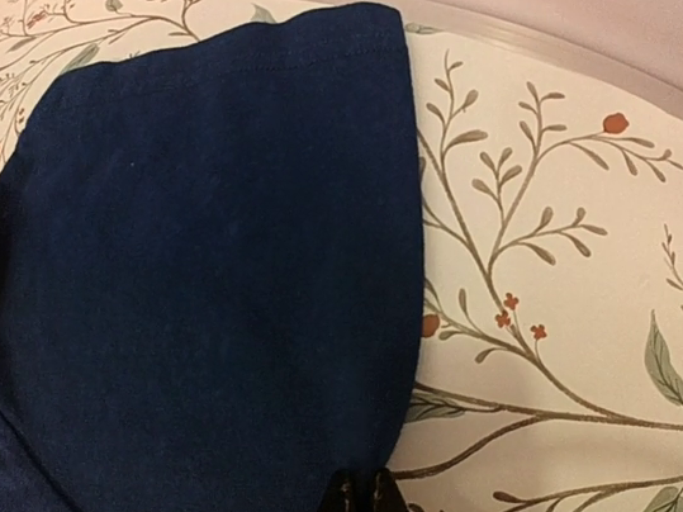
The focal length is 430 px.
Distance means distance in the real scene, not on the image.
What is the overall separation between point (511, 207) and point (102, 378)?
0.421ft

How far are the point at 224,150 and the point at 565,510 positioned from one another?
142 mm

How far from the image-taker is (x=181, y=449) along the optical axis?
10.2cm

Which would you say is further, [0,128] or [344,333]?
[0,128]

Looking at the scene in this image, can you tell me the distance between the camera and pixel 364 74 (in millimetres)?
135

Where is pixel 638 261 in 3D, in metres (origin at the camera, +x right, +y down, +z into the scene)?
(0.083, 0.001, 0.101)

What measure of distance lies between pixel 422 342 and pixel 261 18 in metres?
0.14

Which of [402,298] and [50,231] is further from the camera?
[50,231]

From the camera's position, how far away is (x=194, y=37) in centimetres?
15.7

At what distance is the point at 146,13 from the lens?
0.562ft

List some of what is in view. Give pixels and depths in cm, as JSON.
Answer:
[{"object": "floral tablecloth", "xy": [556, 278], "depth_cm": 10.4}]

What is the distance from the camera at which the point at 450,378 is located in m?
0.10

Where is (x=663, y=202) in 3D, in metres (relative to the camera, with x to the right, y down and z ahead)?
(0.097, -0.017, 0.105)

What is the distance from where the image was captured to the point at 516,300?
0.341ft

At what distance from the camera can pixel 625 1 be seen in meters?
0.12

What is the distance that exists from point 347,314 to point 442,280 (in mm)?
26

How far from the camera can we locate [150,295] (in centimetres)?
11.8

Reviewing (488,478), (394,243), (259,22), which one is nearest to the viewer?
(488,478)
